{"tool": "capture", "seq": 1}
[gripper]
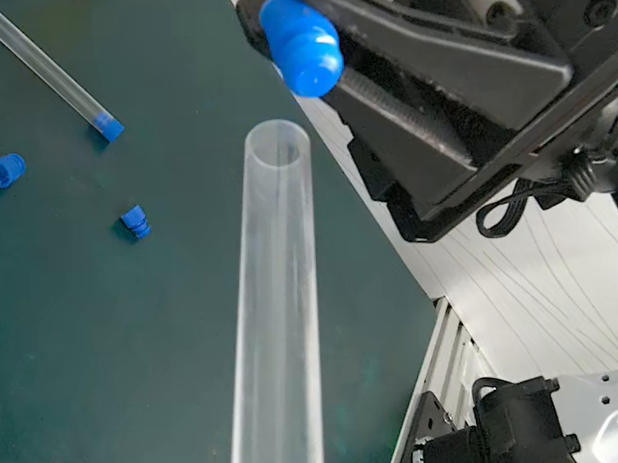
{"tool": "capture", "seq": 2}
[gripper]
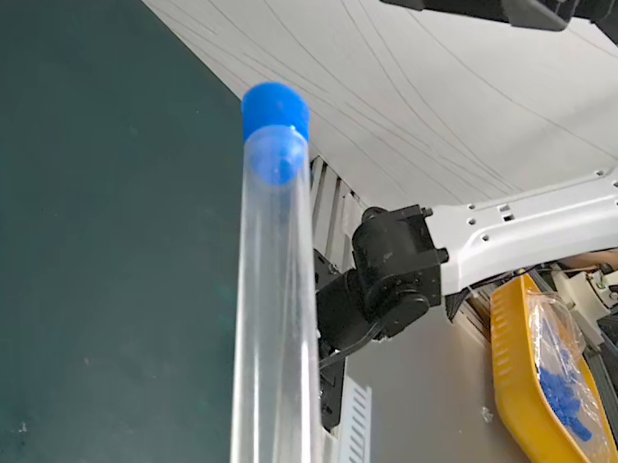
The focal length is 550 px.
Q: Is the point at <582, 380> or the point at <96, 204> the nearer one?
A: The point at <96, 204>.
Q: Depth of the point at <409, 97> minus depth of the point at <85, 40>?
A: 222 millimeters.
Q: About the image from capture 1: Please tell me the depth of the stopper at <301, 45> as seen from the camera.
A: 130 millimeters.
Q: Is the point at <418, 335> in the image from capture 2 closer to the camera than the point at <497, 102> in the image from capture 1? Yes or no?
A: No.
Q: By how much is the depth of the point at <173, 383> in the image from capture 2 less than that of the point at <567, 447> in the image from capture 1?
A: 62 millimeters.
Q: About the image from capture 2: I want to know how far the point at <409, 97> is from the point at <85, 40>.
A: 419 millimeters.
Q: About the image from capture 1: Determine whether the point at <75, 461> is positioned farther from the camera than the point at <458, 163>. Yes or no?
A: Yes.
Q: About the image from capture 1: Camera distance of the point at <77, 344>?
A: 324 millimeters.
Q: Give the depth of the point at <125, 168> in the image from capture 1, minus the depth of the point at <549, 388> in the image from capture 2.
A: -360 millimeters.
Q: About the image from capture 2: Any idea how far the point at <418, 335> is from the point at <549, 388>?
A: 210 millimeters.
